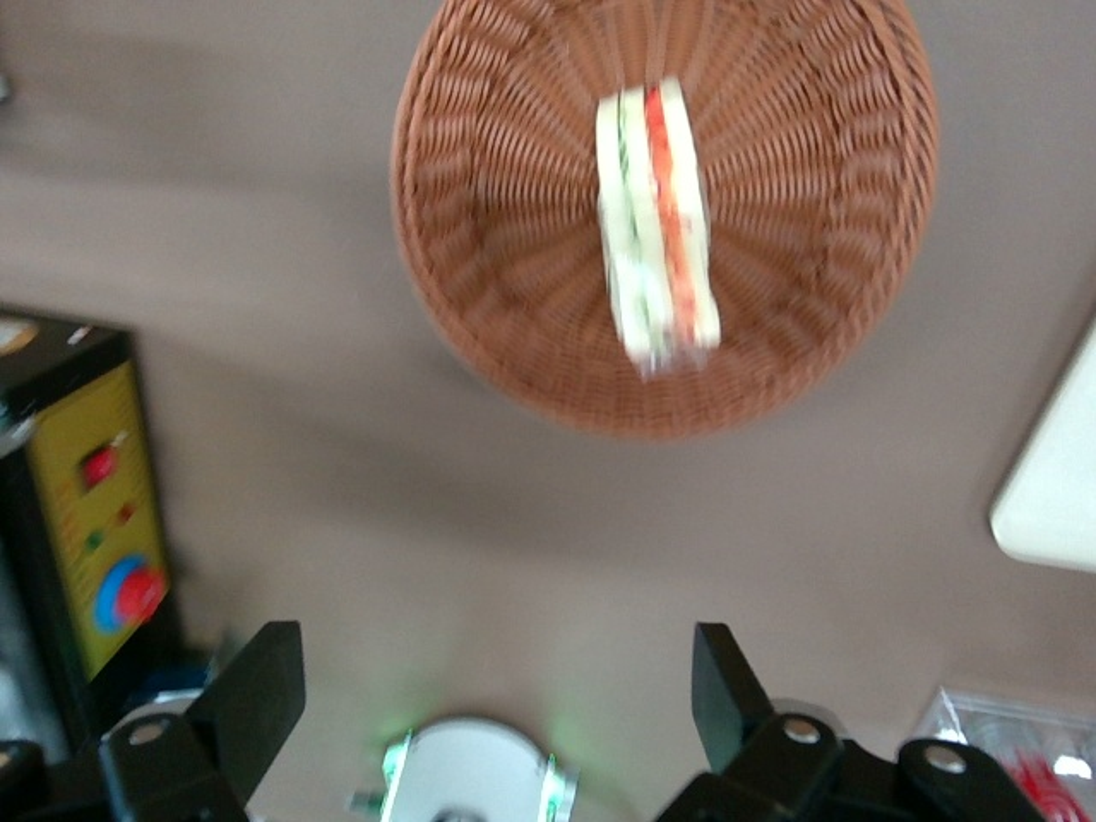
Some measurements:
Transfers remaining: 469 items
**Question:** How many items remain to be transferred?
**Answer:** There are 469 items remaining to be transferred.

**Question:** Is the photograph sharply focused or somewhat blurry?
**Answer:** The photograph is somewhat blurry.

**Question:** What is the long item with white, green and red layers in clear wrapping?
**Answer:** It is a wrapped sandwich.

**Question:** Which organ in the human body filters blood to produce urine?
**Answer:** The kidney

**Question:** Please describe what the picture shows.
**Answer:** The picture shows a wrapped sandwich in a round wicker basket on a plain surface, with black gripper fingers at the bottom and a black and yellow box with a red button at the left.

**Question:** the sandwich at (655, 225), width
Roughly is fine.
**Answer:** Approximately 5cm.

